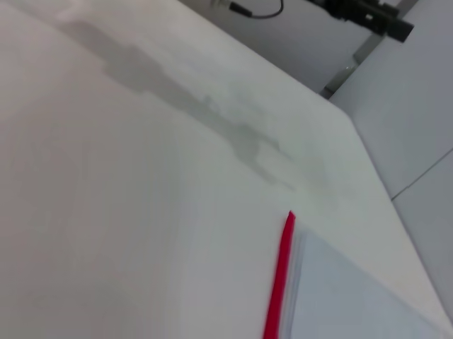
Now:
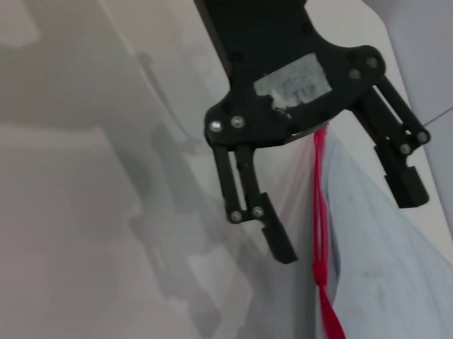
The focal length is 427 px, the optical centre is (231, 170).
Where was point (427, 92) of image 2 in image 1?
[393, 169]
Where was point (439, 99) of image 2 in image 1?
[404, 173]
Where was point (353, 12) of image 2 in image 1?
[322, 109]
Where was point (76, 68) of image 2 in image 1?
[110, 145]
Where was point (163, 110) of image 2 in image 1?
[176, 177]
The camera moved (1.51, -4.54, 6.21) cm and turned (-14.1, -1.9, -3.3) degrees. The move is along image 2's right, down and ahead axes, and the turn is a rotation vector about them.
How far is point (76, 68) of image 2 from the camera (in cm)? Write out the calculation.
Same point in image 1: (110, 145)
Lens distortion: small
Corrected for the turn = (110, 145) rotated by (14.1, 1.9, 3.3) degrees = (125, 30)
Shift in x = 125 - 76 = 49 px
Pixels from centre = 125 - 231 = -106 px
Depth = (focal length * move right - pixels from centre * move ahead) / shift = (427 * 1.51 - (-106) * 6.21) / 49 = (644.77 - (-658.26)) / 49 = 1303.03 / 49 = 26.6 cm
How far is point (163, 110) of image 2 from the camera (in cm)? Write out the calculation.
Same point in image 1: (176, 177)
Lens distortion: small
Corrected for the turn = (176, 177) rotated by (14.1, 1.9, 3.3) degrees = (192, 67)
Shift in y = 67 - 110 = -43 px
Pixels from centre = 67 - 170 = -103 px
Depth = (focal length * move down - pixels from centre * move ahead) / shift = (427 * (-4.54) - (-103) * 6.21) / (-43) = (-1938.58 - (-639.63)) / (-43) = -1298.95 / (-43) = 30.2 cm
